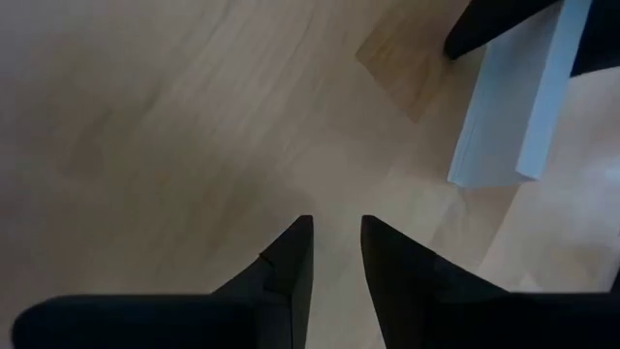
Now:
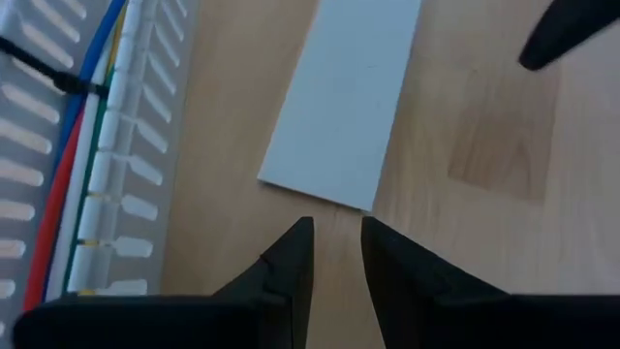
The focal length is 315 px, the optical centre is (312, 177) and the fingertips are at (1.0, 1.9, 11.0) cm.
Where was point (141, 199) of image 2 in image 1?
out of view
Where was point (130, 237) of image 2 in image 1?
out of view
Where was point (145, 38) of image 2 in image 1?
out of view
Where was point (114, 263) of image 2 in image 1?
out of view
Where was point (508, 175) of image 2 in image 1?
[403, 86]
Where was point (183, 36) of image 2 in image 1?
out of view
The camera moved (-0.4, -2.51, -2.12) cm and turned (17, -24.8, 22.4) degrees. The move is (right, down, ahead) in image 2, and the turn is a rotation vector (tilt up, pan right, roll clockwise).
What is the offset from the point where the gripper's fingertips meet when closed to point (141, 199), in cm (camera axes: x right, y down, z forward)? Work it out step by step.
In image 1: out of view, so can't triangulate
Estimated depth ≈ 11.5 cm
Right of the camera = (x - centre x) × depth / focal length = (141 - 312) × 11.5 / 315 = -6.2 cm
Down from the camera = (y - centre y) × depth / focal length = (199 - 177) × 11.5 / 315 = 0.8 cm
From the fingertips = (right, down, depth) - fingertips = (-6.2, 0.8, 11.5) - (1.0, 1.9, 11.0) = (-7.2, -1.1, 0.5) cm
Would closing now pinch that exact spot? no
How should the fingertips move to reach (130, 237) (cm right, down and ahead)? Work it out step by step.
In image 1: out of view, so can't triangulate
Estimated depth ≈ 10.8 cm
Right of the camera = (x - centre x) × depth / focal length = (130 - 312) × 10.8 / 315 = -6.2 cm
Down from the camera = (y - centre y) × depth / focal length = (237 - 177) × 10.8 / 315 = 2.1 cm
From the fingertips = (right, down, depth) - fingertips = (-6.2, 2.1, 10.8) - (1.0, 1.9, 11.0) = (-7.2, 0.2, -0.2) cm
Would closing now pinch that exact spot? no
